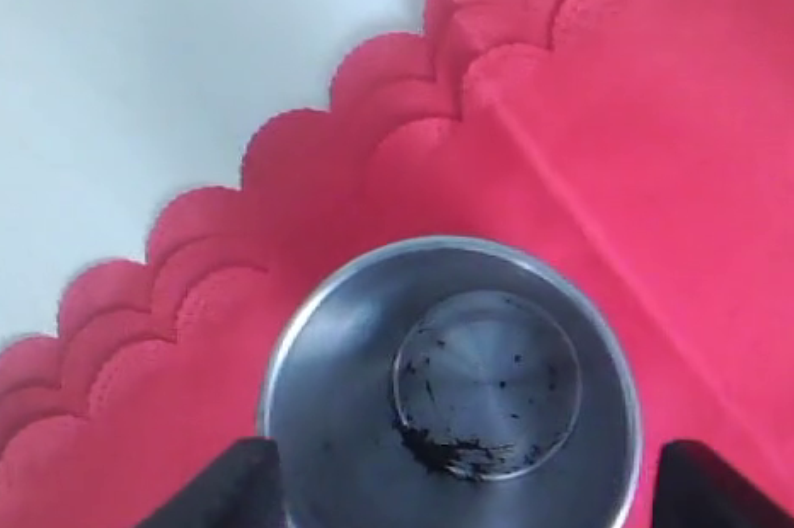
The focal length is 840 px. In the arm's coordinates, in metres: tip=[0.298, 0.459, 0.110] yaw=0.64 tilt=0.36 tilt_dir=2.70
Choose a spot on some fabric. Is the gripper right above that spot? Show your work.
Fabric: at (728, 103)
Going straight down, the gripper lands at: (537, 366)
Error right in the image ≈ 0.051 m
Error up in the image ≈ 0.077 m
Image right, in the arm's axes = (cos(yaw), sin(yaw)) = (cos(0.64), sin(0.64)) = (0.802, 0.597)
Image up, in the arm's axes = (-sin(yaw), cos(yaw)) = (-0.597, 0.802)
Move = error right × image right + error up × image up = 0.051 × (0.802, 0.597) + 0.077 × (-0.597, 0.802) = (-0.005, 0.092) m
New position = tip + move = (0.298, 0.459) + (-0.005, 0.092) = (0.293, 0.551) m
Distance to move = √((-0.005)² + 0.092²) = 0.092 m
Lined up (within 0.02 m)? 0.092 ≥ 0.02, so no
